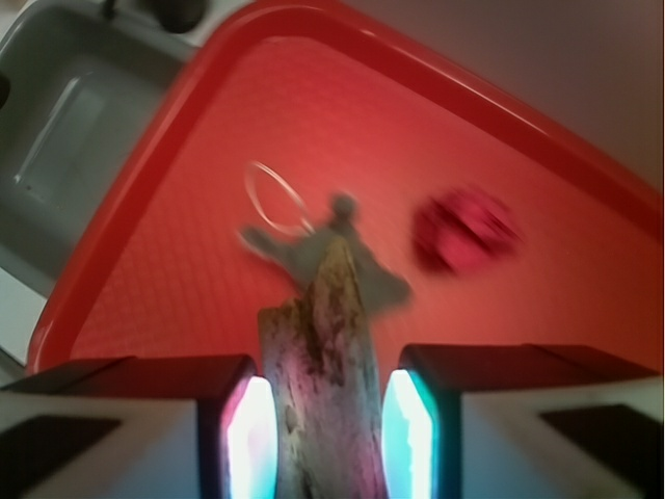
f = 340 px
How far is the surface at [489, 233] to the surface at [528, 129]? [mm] ~74 millimeters.
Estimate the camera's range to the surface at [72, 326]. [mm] ~206 millimeters.
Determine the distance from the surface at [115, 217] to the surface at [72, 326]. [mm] ~74 millimeters.
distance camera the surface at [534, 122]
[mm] ~197 millimeters.
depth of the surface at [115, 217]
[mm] ~204 millimeters.
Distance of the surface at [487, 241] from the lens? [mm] ~185 millimeters.
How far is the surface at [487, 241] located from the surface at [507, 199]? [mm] ~42 millimeters.
